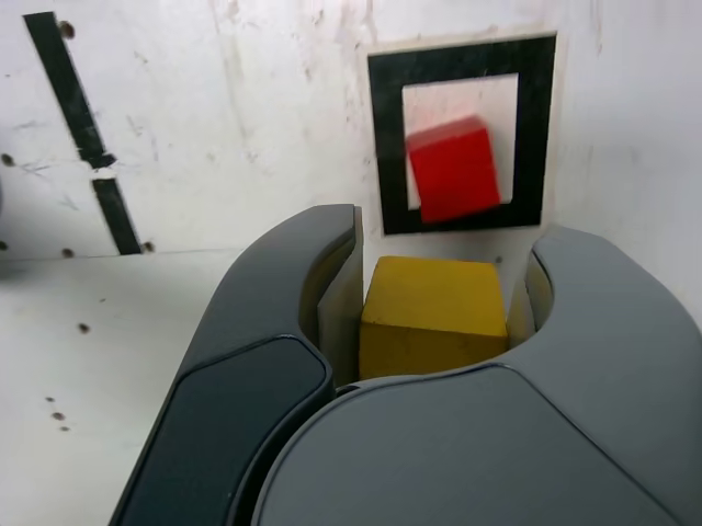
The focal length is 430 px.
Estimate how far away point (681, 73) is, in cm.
21.8
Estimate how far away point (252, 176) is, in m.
0.269
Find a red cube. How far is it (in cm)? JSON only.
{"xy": [452, 161], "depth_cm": 21.3}
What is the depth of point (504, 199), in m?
0.258
